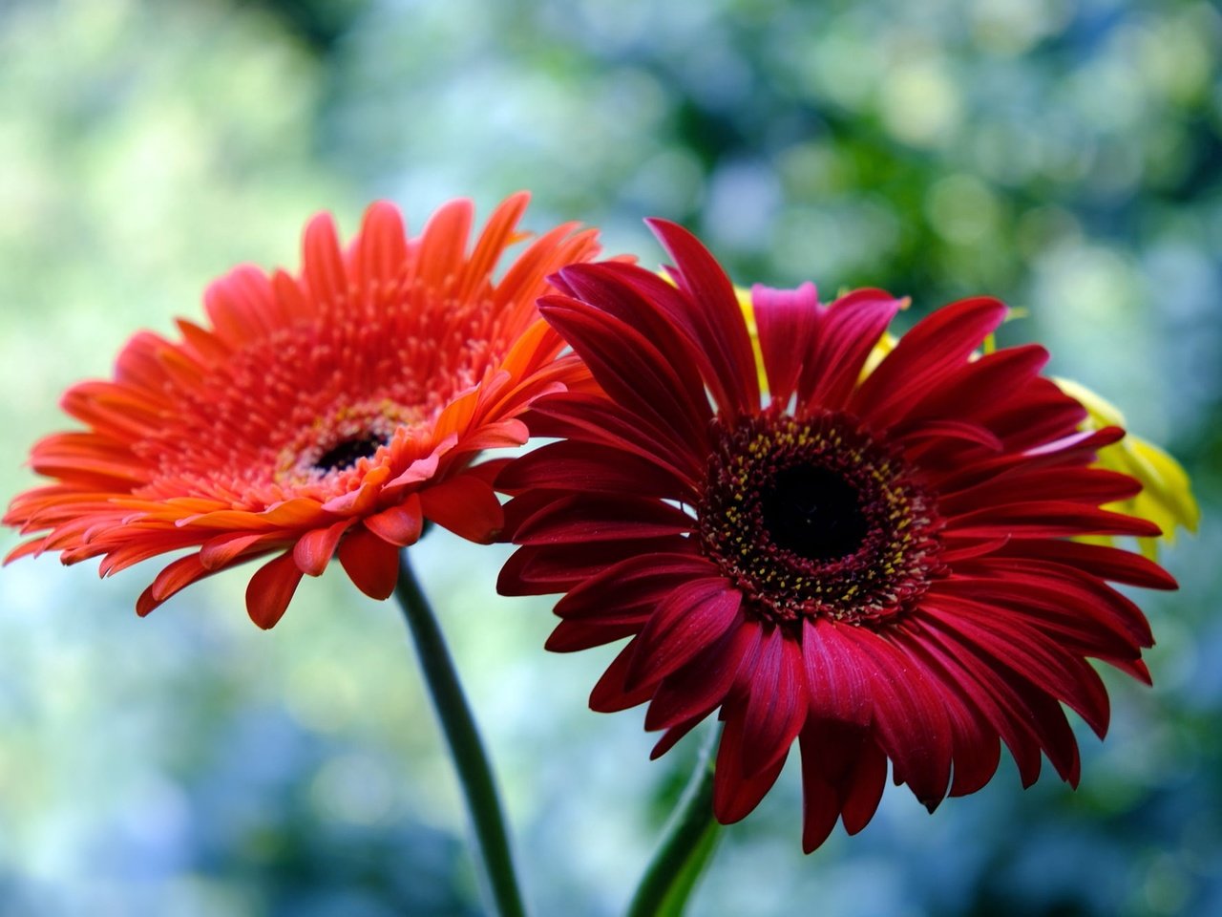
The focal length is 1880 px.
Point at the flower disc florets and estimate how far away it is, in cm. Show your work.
Position in the image: (815, 519)
Edge pixels: (710, 462), (930, 577)
Size in pixels = √((930 − 710)² + (577 − 462)²) = 248 px
Actual size ≈ 3.9 cm
Distance from the camera = focal length × actual size ÷ size in pixels = 1880 × 3.9 ÷ 248 = 29.6 cm
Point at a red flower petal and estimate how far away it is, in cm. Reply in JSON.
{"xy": [370, 563], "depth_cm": 25.2}
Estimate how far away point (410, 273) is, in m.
0.315
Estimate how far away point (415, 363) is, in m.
0.323
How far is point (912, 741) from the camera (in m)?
0.249
